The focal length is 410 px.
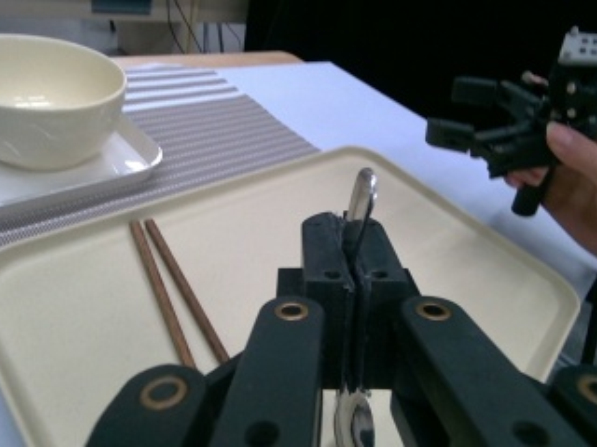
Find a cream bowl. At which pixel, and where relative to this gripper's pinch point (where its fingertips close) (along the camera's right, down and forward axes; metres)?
(21, 95), offset (-0.234, -0.111, 0.211)

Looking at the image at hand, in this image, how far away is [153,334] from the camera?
228mm

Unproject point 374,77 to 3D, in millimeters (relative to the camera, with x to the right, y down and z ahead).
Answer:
(267, -518, 1428)

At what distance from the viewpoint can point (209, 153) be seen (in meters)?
0.388

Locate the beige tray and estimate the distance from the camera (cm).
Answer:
[77, 326], 21.9 cm

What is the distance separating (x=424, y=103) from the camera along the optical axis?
51.64 inches

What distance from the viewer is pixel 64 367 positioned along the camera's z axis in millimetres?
201

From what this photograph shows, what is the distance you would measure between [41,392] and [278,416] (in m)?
0.193

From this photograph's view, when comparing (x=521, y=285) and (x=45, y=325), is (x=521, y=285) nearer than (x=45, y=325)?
No

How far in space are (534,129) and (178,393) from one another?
0.357 meters

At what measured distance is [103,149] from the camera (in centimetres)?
34.3

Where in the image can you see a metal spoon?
(362, 192)

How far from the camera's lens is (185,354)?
8.67 inches

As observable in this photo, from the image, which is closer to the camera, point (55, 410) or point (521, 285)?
point (55, 410)

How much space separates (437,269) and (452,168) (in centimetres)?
20.9

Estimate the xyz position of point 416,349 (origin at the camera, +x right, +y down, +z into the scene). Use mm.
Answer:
(19, 20, 65)

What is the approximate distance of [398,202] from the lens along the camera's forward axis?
0.406m

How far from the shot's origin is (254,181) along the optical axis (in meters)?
0.359

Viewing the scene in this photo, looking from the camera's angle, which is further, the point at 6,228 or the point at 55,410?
the point at 6,228

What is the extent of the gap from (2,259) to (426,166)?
0.425 metres
